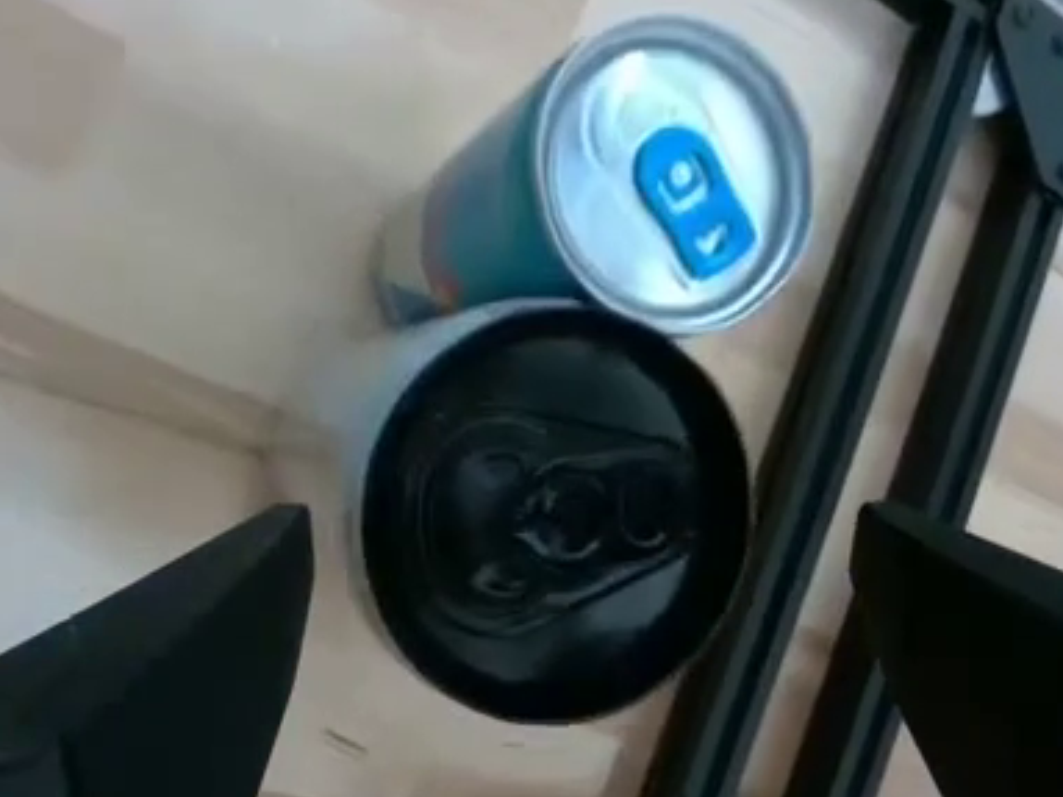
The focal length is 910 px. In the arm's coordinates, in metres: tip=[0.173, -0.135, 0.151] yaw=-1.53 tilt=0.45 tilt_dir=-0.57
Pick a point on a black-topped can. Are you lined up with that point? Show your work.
Black-topped can: pixel (553, 520)
Going straight down, the gripper lands at: (579, 536)
Gap right in the image: about -0.004 m
Gap up in the image: about 0.002 m
Image right, in the arm's axes = (cos(yaw), sin(yaw)) = (cos(-1.53), sin(-1.53)) = (0.041, -0.999)
Image up, in the arm's axes = (-sin(yaw), cos(yaw)) = (0.999, 0.041)
Move = gap right * image right + gap up * image up = -0.004 * (0.041, -0.999) + 0.002 * (0.999, 0.041) = (0.002, 0.004) m
Target = tip + move = (0.173, -0.135) + (0.002, 0.004) = (0.175, -0.131) m
Length of the move = sqrt(0.002^2 + 0.004^2) = 0.004 m
Lined up (within 0.02 m)? 0.004 < 0.02, so yes
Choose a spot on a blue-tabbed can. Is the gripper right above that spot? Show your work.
Blue-tabbed can: pixel (650, 176)
Going straight down, the gripper lands at: (579, 536)
Gap right in the image: about 0.019 m
Gap up in the image: about 0.053 m
Image right, in the arm's axes = (cos(yaw), sin(yaw)) = (cos(-1.53), sin(-1.53)) = (0.041, -0.999)
Image up, in the arm's axes = (-sin(yaw), cos(yaw)) = (0.999, 0.041)
Move = gap right * image right + gap up * image up = 0.019 * (0.041, -0.999) + 0.053 * (0.999, 0.041) = (0.054, -0.017) m
Target = tip + move = (0.173, -0.135) + (0.054, -0.017) = (0.227, -0.152) m
Length of the move = sqrt(0.054^2 + (-0.017)^2) = 0.057 m
Lined up (within 0.02 m)? 0.057 >= 0.02, so no
